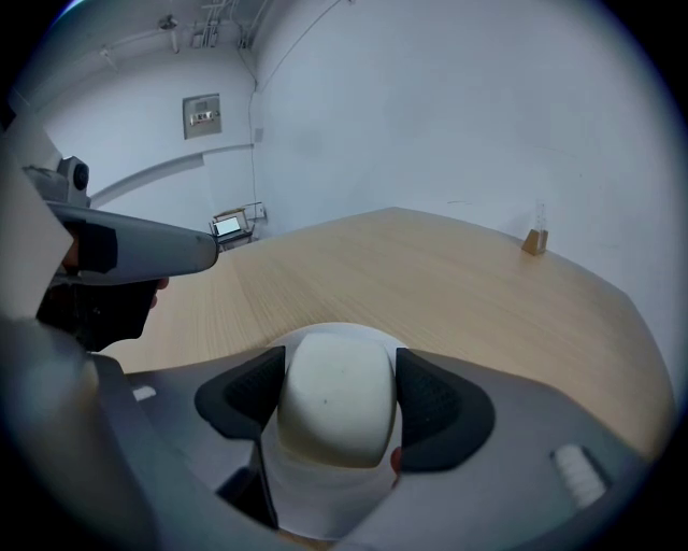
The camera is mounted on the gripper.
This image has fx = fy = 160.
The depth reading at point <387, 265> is 29.6 centimetres.
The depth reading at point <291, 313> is 21.5 centimetres.
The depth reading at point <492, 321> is 16.6 centimetres.
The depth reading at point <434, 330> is 17.4 centimetres.
